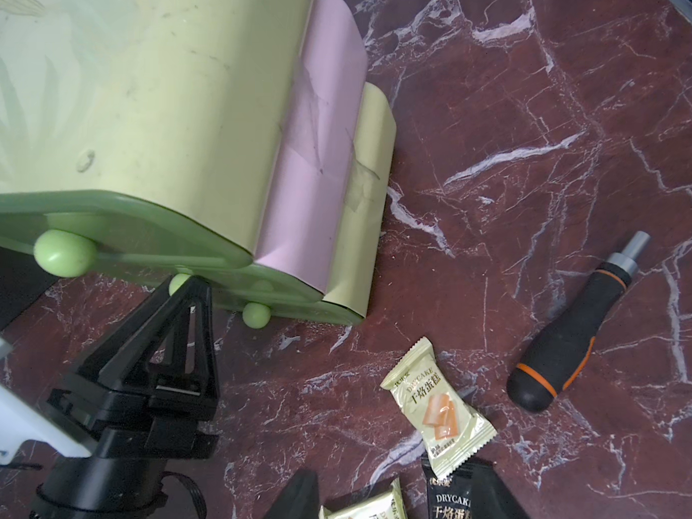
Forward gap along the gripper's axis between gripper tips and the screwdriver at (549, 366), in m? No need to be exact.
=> around 0.13m
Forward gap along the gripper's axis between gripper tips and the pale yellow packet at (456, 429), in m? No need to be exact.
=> around 0.12m
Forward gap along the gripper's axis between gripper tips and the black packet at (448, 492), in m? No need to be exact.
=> around 0.10m
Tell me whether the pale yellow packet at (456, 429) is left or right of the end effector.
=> right
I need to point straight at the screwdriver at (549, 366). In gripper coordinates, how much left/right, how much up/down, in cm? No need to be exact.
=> right: 11cm, down: 6cm
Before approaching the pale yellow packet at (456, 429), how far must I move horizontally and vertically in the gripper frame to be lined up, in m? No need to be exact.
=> right: 0.05m, down: 0.11m
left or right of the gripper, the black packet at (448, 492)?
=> right
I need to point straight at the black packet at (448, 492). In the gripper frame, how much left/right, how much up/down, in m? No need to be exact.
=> right: 0.04m, down: 0.15m
